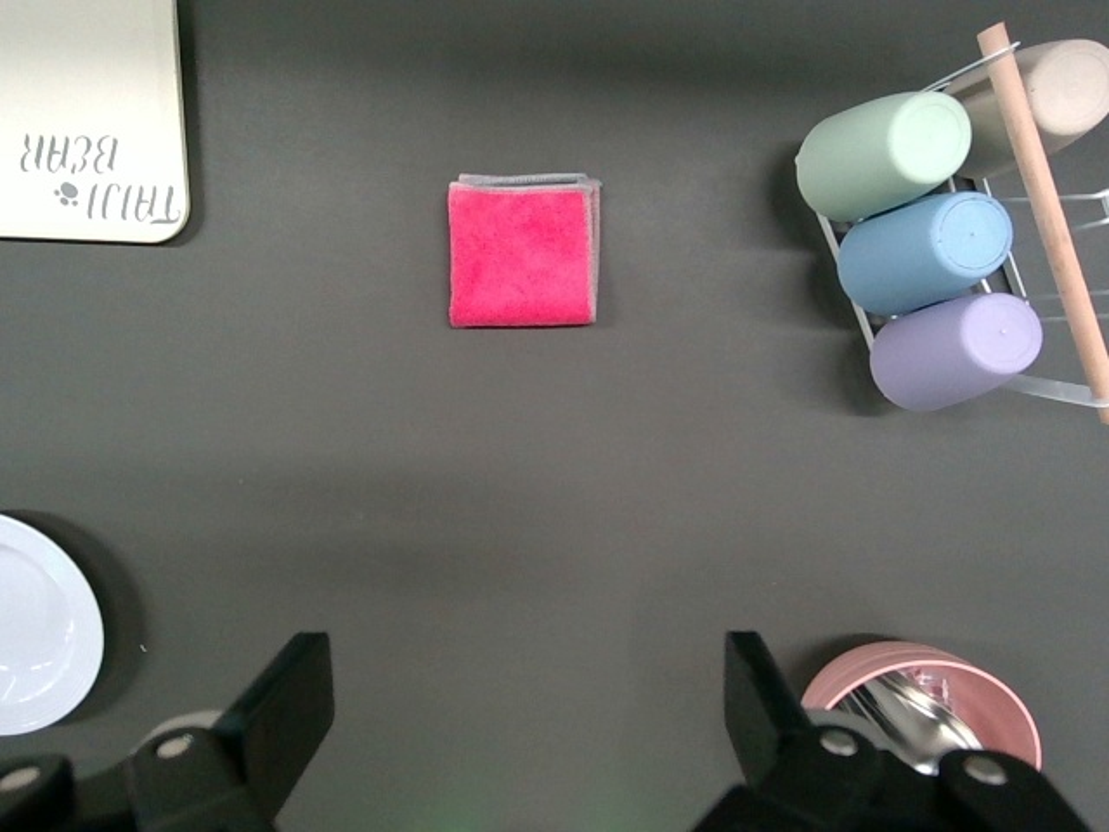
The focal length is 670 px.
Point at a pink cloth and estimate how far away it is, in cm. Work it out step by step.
Position in the image: (525, 233)
Edge pixels: (524, 177), (524, 326)
Span in pixels = 326 − 177 = 149 px
Actual span ≈ 12.2 cm
Depth = focal length × actual span ÷ span in pixels = 670 × 12.2 ÷ 149 = 54.9 cm
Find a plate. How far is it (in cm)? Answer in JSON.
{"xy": [52, 624], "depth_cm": 63.5}
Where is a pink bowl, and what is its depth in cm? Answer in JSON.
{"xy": [983, 701], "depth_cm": 56.2}
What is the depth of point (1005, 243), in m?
0.411
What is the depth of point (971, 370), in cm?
42.7
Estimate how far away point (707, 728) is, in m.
0.643
